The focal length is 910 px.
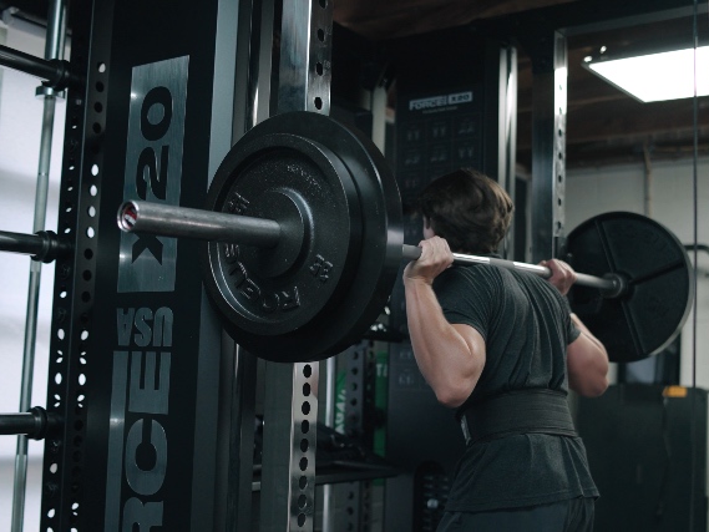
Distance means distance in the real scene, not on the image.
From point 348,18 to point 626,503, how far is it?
312 cm

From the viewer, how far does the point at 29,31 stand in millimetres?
2831

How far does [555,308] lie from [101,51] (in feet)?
3.67

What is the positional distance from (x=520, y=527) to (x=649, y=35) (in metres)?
2.09

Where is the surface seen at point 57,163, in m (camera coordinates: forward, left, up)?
(2.86, 0.92, 0.32)

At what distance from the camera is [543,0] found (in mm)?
2887

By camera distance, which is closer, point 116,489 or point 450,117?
point 116,489

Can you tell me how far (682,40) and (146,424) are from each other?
2.43 m

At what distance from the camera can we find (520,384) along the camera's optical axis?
1871 mm

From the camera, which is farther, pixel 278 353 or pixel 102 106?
pixel 102 106

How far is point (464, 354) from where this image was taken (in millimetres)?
1757

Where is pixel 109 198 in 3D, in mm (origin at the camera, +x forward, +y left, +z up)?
(1852, 494, 136)

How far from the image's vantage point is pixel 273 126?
1379 millimetres

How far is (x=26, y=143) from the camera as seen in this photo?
2766 mm

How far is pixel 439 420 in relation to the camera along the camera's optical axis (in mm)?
2925

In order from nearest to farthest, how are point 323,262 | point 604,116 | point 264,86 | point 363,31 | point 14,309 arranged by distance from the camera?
point 323,262
point 264,86
point 14,309
point 363,31
point 604,116

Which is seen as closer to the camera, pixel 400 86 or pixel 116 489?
pixel 116 489

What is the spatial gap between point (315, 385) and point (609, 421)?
3808mm

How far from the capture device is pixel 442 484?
115 inches

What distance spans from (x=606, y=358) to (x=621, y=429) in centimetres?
288

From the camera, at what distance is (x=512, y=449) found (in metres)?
1.83

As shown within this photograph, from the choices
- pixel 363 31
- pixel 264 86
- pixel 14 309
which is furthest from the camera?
pixel 363 31

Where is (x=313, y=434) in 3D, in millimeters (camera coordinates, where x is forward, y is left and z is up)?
(1511, 68, -278)
